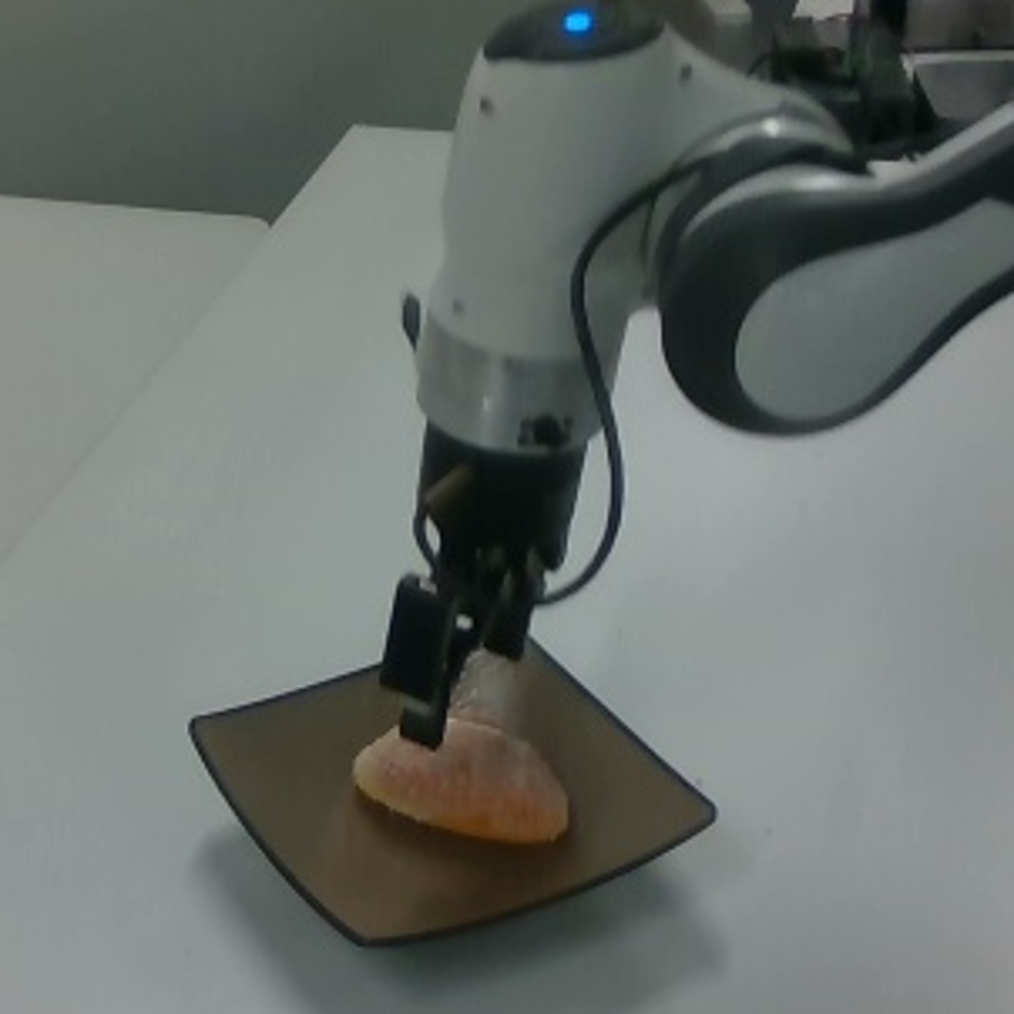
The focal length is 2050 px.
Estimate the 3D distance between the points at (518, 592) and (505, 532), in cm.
11.5
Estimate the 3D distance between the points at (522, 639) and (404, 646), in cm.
13.0
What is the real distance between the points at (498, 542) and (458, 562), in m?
0.023
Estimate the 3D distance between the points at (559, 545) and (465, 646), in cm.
10.6
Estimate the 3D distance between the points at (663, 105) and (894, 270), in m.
0.123
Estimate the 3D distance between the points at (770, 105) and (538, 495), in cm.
19.2
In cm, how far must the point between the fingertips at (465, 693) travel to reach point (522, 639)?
4.5
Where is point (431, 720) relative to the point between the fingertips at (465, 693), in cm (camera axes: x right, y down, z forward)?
-2.2, 1.3, -5.2
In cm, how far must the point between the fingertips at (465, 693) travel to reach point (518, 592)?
5.8
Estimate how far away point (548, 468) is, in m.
0.912
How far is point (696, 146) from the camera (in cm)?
83.8
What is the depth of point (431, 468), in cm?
93.6
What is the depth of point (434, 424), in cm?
93.4
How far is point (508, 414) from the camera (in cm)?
88.5
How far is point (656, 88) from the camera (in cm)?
81.3
